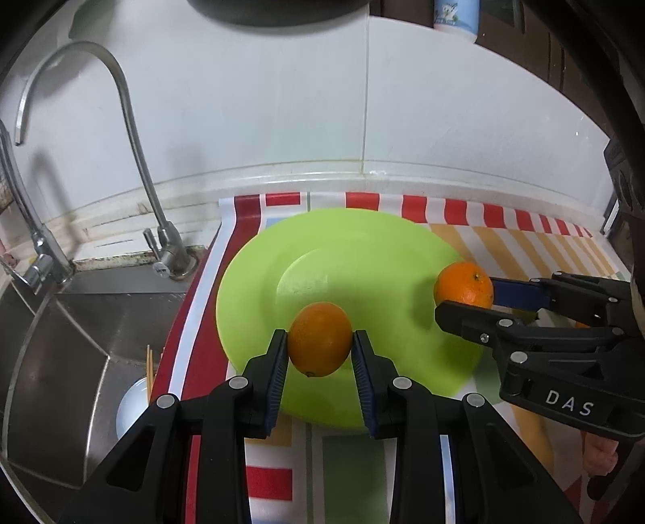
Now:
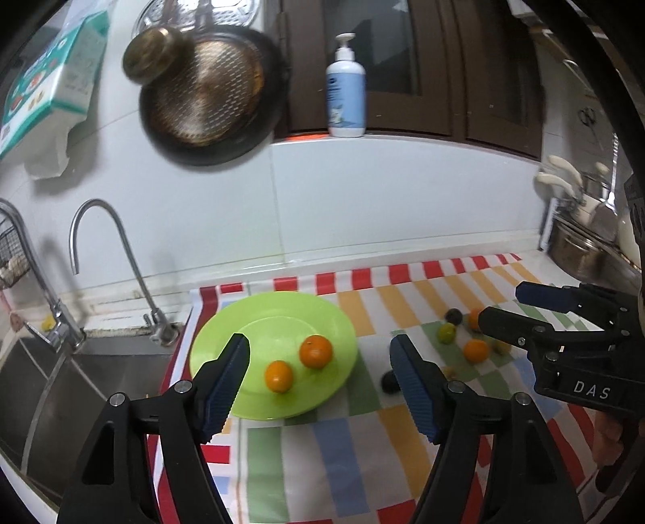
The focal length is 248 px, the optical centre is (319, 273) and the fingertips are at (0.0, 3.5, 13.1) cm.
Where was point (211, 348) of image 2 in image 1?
[244, 287]
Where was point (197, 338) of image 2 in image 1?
[227, 273]
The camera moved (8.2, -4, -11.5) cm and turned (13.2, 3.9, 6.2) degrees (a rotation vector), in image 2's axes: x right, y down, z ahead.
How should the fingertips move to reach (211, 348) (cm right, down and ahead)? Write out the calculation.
Match in image 1: (244, 287)
Lens distortion: too large to triangulate
Depth: about 30.1 cm
Right of the camera: about -14.5 cm
Down from the camera: about 10.0 cm
From the fingertips = (right, down, depth) - fingertips = (-14.5, 10.0, 30.1) - (0.0, 3.5, 13.1) = (-14.5, 6.5, 17.0) cm
Between the fingers? no
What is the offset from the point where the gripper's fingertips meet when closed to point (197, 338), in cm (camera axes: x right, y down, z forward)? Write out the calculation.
Match in image 1: (227, 273)
Lens distortion: too large to triangulate
Depth: about 30.6 cm
Right of the camera: about -16.9 cm
Down from the camera: about 9.0 cm
From the fingertips = (right, down, depth) - fingertips = (-16.9, 9.0, 30.6) - (0.0, 3.5, 13.1) = (-16.9, 5.5, 17.5) cm
Between the fingers? no
